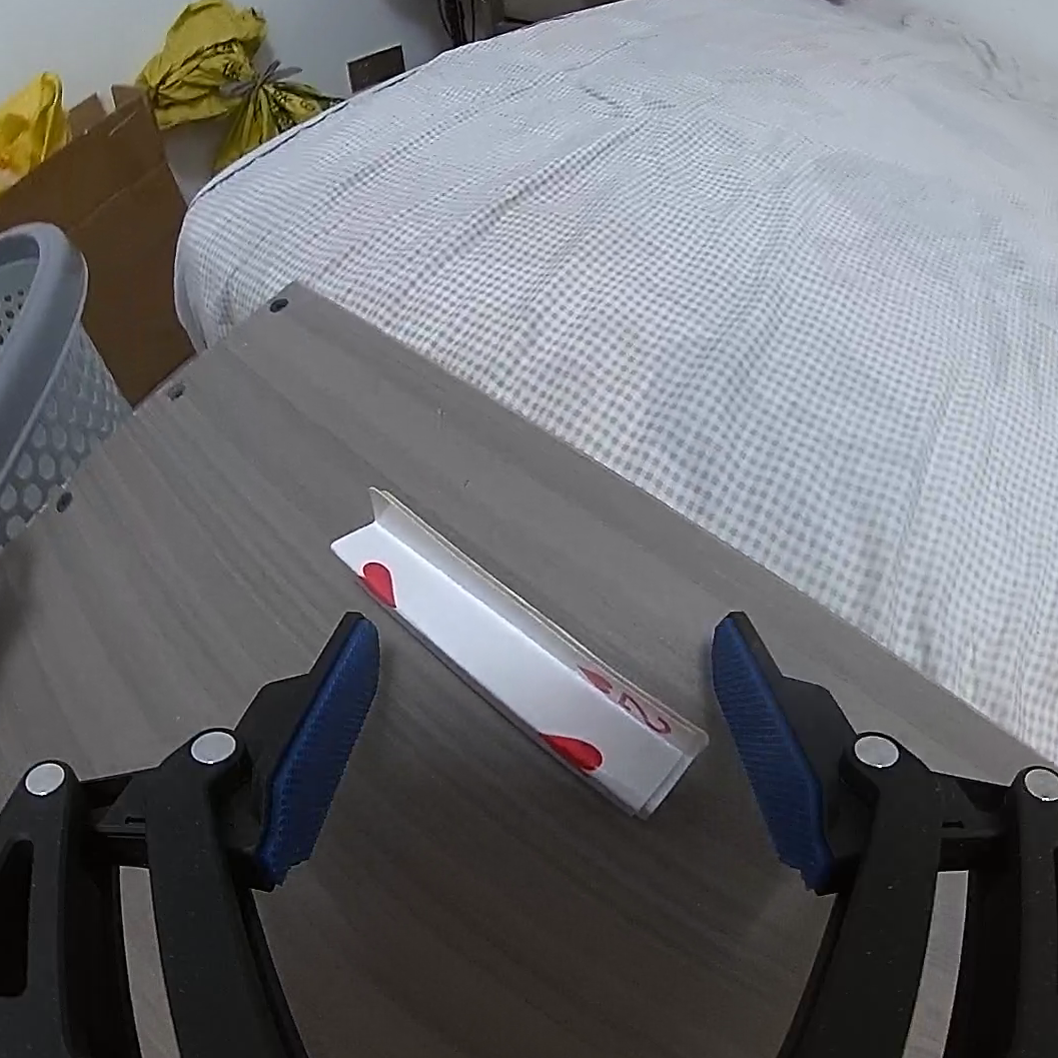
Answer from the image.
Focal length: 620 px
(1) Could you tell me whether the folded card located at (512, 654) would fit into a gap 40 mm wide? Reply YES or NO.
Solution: YES
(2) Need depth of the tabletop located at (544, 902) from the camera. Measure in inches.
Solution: 4.1 in
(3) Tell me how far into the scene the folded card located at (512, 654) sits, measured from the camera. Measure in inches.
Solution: 4.7 in
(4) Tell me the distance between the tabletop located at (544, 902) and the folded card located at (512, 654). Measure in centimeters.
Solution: 5.3 cm
